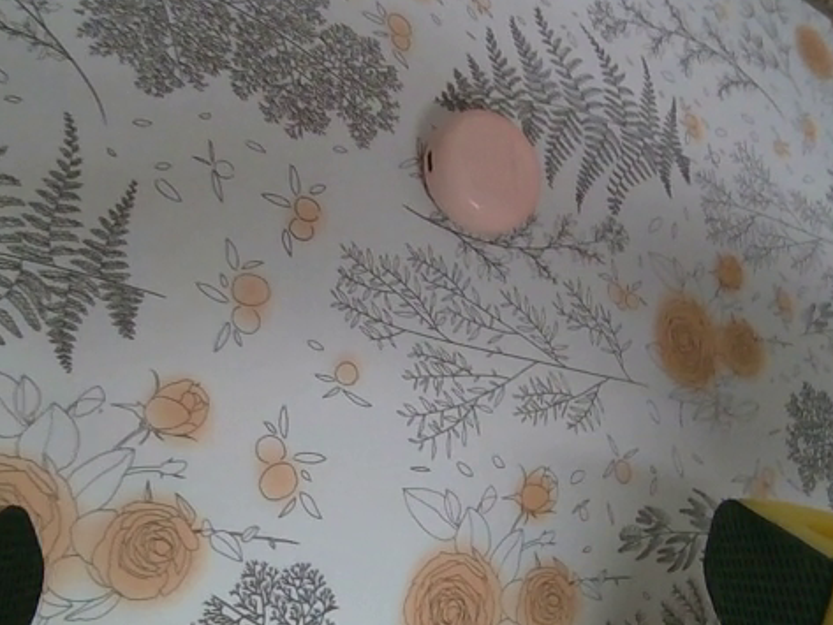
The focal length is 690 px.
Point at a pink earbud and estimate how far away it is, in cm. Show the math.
Pixel: (483, 178)
Edge pixels: (438, 128), (528, 218)
Apparent size = √((528 − 438)² + (218 − 128)²) = 127 px
Real size ≈ 4.9 cm
Distance = focal length × real size / apparent size = 690 × 4.9 / 127 = 26.6 cm
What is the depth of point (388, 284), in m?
0.25
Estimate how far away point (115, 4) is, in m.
0.23
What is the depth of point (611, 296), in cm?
30.4
